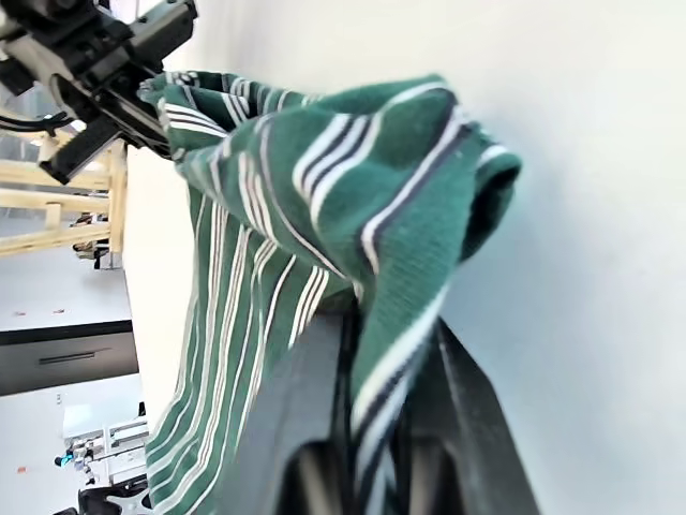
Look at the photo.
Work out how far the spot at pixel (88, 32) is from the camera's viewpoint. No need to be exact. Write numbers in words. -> One hundred eighty-two millimetres.
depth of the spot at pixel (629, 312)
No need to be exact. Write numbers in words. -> Seventy-four millimetres.
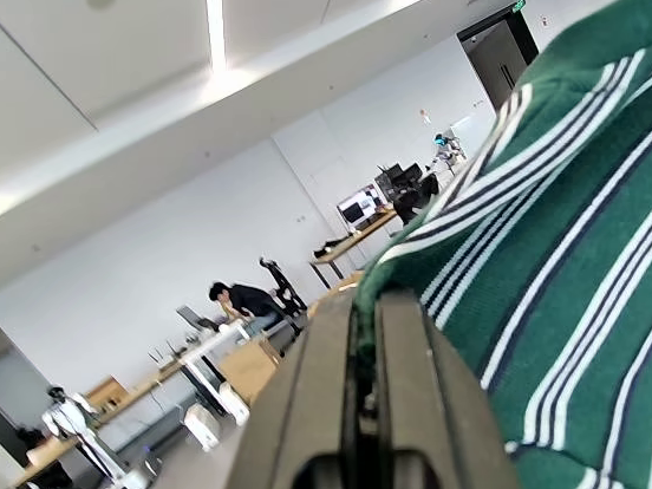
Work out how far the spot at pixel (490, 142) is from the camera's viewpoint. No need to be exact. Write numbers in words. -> One hundred eight millimetres.
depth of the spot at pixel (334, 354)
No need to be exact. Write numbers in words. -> Sixty-seven millimetres.
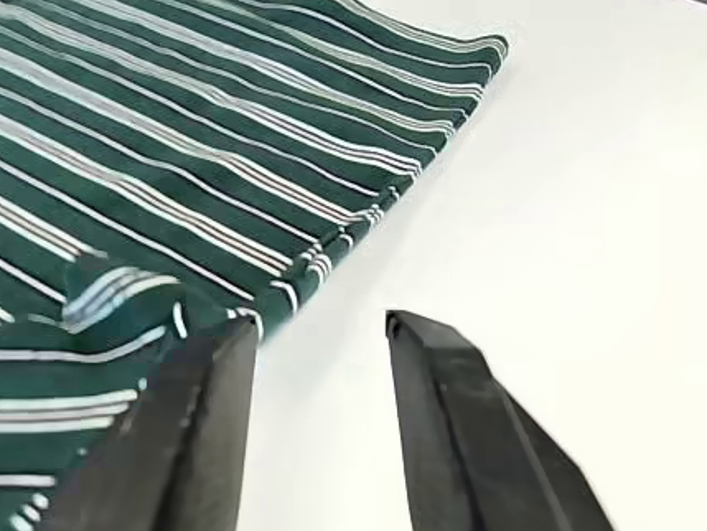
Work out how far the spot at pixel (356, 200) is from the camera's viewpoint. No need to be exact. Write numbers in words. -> Two hundred thirty-two millimetres.
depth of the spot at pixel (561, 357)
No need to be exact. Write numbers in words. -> Two hundred four millimetres.
